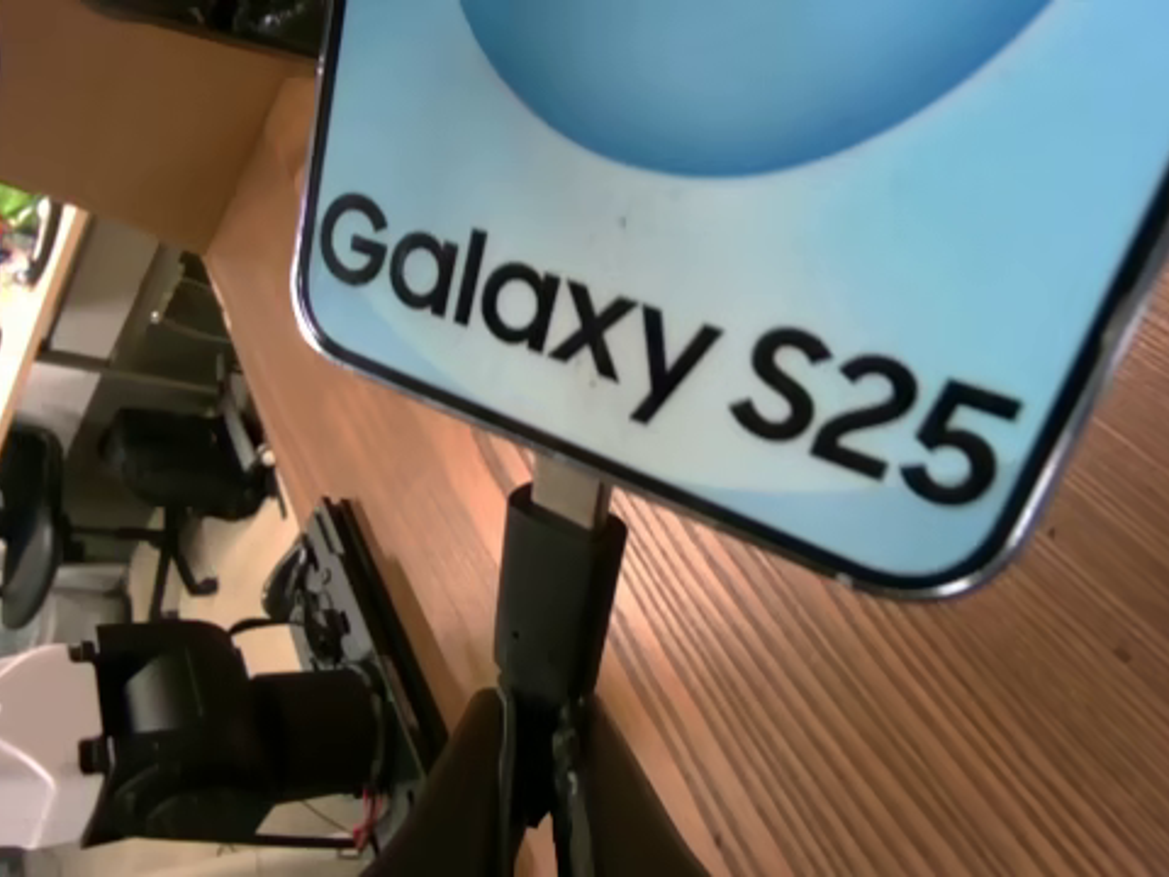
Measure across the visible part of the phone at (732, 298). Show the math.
Physical size: about 6.9 cm
Edge pixels: (295, 298), (1143, 298)
Apparent size = 1143 - 295 = 848 px
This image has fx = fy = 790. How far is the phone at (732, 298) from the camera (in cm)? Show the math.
Depth = focal length * physical size / apparent size = 790 * 6.9 / 848 = 6.4 cm
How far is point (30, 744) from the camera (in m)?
0.282
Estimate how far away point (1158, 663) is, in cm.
20.9
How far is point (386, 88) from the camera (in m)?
0.070
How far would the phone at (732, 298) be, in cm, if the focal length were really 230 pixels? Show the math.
Depth = focal length * physical size / apparent size = 230 * 6.9 / 848 = 1.9 cm
